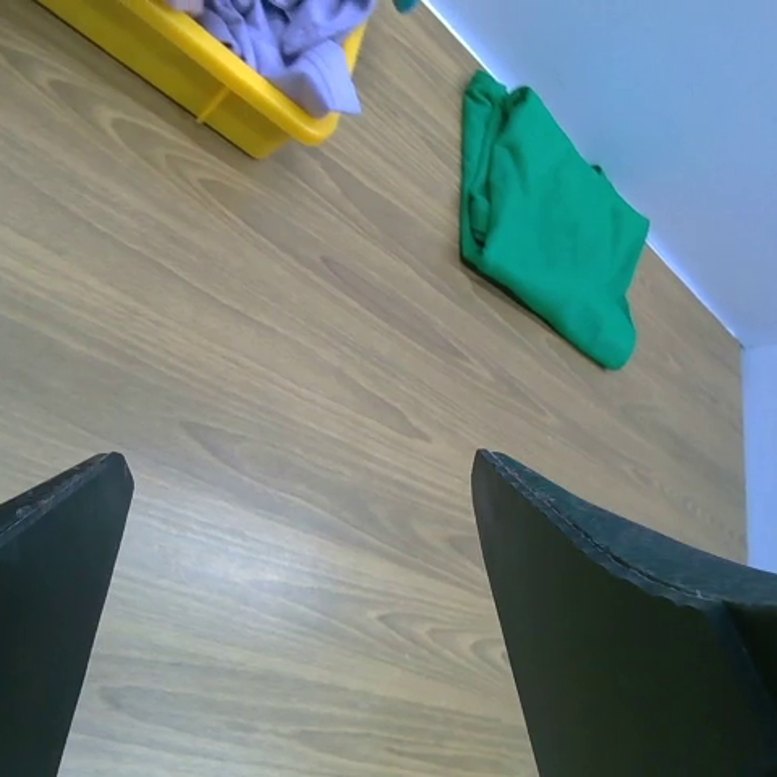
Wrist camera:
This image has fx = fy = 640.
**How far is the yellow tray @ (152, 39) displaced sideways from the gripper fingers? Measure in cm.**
Estimate: 8.4 cm to the left.

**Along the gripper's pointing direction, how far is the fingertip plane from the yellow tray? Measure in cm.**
Around 27.5 cm forward.

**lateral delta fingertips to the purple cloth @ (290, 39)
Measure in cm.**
1.2 cm to the left or so.

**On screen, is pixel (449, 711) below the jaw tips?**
Yes.

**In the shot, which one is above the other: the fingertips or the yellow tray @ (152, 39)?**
In the shot, the yellow tray @ (152, 39) is above the fingertips.

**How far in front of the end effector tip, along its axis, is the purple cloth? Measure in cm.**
That'd be 29.4 cm.

